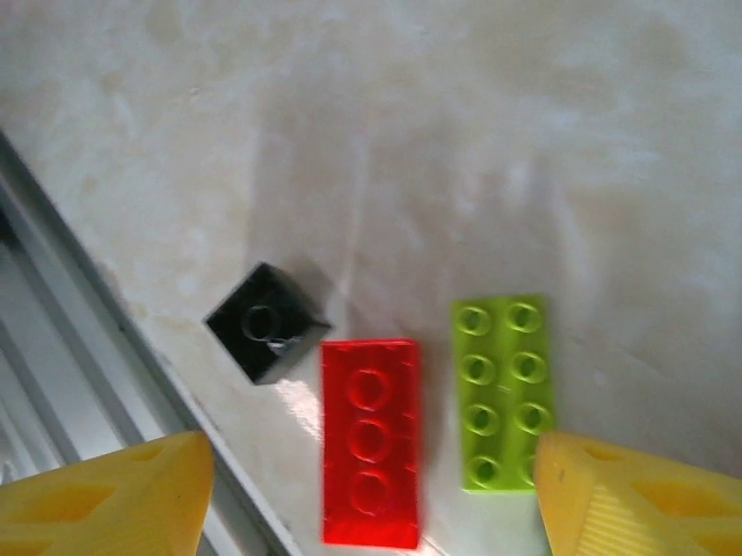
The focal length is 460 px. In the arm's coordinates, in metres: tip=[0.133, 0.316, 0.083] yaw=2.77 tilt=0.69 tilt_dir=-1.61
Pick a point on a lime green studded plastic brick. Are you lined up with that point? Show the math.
Lime green studded plastic brick: at (501, 356)
Spot straight below the gripper: (417, 425)
Gap right in the picture ≈ 0.027 m
Gap up in the picture ≈ 0.022 m
Picture right, in the arm's axes = (cos(yaw), sin(yaw)) = (cos(2.77), sin(2.77)) = (-0.932, 0.363)
Picture up, in the arm's axes = (-sin(yaw), cos(yaw)) = (-0.363, -0.932)
Move = gap right · picture right + gap up · picture up = 0.027 · (-0.932, 0.363) + 0.022 · (-0.363, -0.932) = (-0.033, -0.011) m
Target = tip + move = (0.133, 0.316) + (-0.033, -0.011) = (0.100, 0.305) m
Distance to move = √((-0.033)² + (-0.011)²) = 0.035 m
Lined up (within 0.02 m)? 0.035 ≥ 0.02, so no
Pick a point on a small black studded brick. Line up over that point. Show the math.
Small black studded brick: at (267, 323)
Spot straight below the gripper: (417, 425)
Gap right in the picture ≈ -0.053 m
Gap up in the picture ≈ 0.034 m
Picture right, in the arm's axes = (cos(yaw), sin(yaw)) = (cos(2.77), sin(2.77)) = (-0.932, 0.363)
Picture up, in the arm's axes = (-sin(yaw), cos(yaw)) = (-0.363, -0.932)
Move = gap right · picture right + gap up · picture up = -0.053 · (-0.932, 0.363) + 0.034 · (-0.363, -0.932) = (0.037, -0.051) m
Target = tip + move = (0.133, 0.316) + (0.037, -0.051) = (0.170, 0.265) m
Distance to move = √(0.037² + (-0.051)²) = 0.063 m
Lined up to begin with (within 0.02 m)? 0.063 ≥ 0.02, so no
